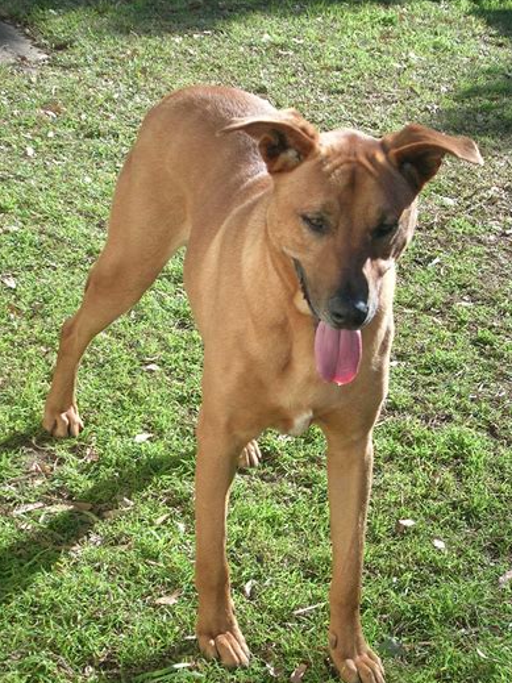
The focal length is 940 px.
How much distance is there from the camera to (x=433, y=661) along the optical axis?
3411mm

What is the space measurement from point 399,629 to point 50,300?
280cm

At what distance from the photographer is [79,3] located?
1025 cm

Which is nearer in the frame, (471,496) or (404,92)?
(471,496)

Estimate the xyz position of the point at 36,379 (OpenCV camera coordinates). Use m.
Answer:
(-1.10, 0.19, 4.68)

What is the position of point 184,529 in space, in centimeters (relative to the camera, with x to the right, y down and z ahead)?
(-30, 79, 395)

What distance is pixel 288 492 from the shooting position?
4193mm

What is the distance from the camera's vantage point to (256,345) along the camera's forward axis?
307cm

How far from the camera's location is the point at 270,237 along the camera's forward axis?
3.01 meters

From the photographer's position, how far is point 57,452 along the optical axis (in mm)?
4276

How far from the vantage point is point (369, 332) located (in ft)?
9.97

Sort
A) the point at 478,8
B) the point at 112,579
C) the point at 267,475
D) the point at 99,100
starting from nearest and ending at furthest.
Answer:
the point at 112,579 → the point at 267,475 → the point at 99,100 → the point at 478,8

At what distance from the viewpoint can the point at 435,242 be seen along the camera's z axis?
647 cm

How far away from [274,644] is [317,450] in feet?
3.93

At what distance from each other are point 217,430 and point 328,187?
901 millimetres

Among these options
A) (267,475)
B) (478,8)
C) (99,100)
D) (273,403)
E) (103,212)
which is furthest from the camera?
(478,8)

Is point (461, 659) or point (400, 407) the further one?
point (400, 407)

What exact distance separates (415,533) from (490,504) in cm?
42

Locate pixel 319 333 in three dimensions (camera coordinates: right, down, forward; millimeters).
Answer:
(195, -24, 2913)

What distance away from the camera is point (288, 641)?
3452mm

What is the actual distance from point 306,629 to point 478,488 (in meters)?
1.21

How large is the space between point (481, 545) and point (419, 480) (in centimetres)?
46

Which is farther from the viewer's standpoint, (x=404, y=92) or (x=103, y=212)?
(x=404, y=92)
